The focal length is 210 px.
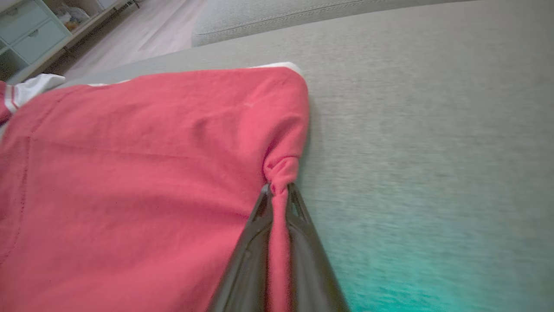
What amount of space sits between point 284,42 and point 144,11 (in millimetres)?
2836

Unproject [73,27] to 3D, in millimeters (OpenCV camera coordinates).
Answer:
(-1830, -1315, 1807)

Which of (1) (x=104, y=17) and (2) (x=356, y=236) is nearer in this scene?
(2) (x=356, y=236)

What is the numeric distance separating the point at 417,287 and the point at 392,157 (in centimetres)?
5.9

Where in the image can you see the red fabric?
[151, 173]

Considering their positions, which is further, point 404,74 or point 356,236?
point 404,74

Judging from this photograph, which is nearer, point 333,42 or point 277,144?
point 277,144

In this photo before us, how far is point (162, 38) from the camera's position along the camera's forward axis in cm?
151.6

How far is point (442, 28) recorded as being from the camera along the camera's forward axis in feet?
0.549

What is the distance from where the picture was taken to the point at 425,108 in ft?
0.397

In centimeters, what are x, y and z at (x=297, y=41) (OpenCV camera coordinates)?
(2.0, -12.8, 20.7)

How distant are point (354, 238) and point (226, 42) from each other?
26.8 cm

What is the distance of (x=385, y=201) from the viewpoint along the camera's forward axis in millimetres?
98

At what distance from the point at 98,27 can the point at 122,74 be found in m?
3.028

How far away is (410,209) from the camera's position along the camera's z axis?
94 millimetres

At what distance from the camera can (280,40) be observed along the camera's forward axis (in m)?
0.219

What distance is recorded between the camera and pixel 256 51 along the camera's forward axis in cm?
21.5

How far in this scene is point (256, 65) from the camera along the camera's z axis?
0.642 feet
